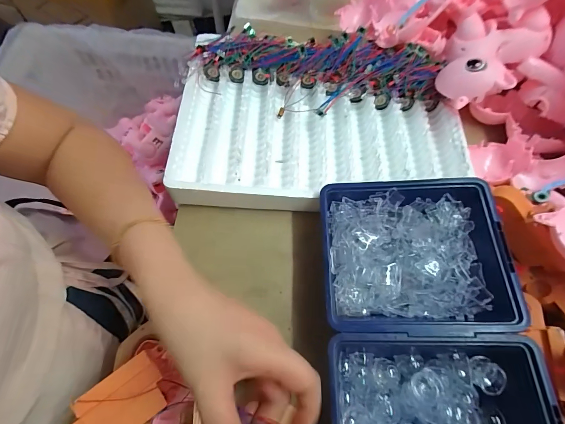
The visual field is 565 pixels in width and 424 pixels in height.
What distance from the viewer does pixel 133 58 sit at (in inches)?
37.69

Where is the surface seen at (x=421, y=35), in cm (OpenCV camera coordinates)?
(17.9, -22.7, 38.3)

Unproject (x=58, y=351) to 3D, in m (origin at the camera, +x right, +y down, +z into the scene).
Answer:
(-0.198, 0.123, 0.262)

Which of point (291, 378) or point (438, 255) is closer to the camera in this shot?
point (291, 378)

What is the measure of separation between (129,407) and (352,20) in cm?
52.7

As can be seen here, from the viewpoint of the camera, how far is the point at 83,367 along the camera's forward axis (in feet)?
0.917

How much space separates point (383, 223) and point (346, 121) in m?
0.150

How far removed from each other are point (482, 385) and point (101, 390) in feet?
0.985

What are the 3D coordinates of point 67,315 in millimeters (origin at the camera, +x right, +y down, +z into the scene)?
(-202, 98, 281)

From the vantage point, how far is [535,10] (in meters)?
0.340

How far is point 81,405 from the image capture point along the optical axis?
8.28 inches

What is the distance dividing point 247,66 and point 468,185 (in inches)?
11.95

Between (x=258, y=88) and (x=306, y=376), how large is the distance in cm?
36.8

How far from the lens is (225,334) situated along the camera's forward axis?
181 mm

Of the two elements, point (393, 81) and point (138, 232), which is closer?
point (138, 232)

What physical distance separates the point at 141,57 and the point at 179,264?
0.977 metres

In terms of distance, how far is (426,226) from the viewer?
0.299 metres

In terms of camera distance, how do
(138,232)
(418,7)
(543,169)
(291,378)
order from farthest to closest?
1. (418,7)
2. (543,169)
3. (138,232)
4. (291,378)

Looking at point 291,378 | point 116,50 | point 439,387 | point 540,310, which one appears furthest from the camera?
point 116,50

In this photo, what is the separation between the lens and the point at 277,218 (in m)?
0.347

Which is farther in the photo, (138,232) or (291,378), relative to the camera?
(138,232)

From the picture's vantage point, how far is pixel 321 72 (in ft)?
1.292

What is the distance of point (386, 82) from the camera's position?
38.1cm
